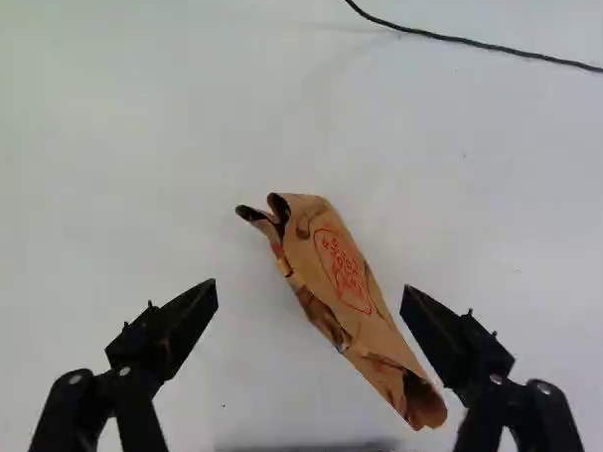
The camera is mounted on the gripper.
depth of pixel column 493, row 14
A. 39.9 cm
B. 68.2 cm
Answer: B
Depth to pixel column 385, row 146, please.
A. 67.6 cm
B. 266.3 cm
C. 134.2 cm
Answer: A
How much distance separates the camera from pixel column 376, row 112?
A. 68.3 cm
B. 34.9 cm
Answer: A
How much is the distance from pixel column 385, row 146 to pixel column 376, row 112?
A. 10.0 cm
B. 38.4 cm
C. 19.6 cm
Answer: A
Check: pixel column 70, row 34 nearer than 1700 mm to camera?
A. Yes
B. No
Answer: A
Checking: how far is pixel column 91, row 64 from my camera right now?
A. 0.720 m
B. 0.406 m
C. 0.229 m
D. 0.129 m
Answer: A
